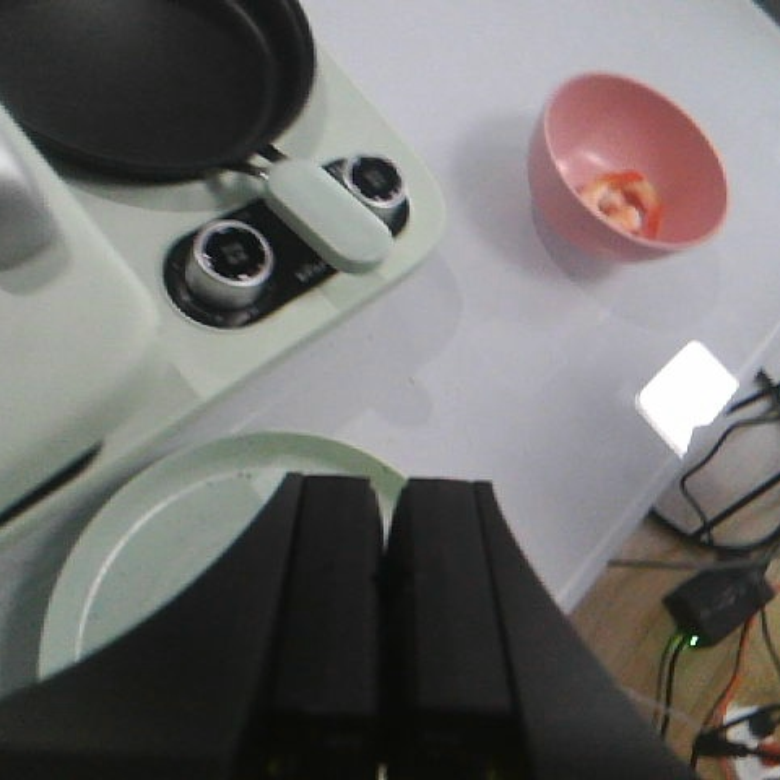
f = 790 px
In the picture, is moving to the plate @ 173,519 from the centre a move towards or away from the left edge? Towards.
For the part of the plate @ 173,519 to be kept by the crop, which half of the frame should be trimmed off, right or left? Right.
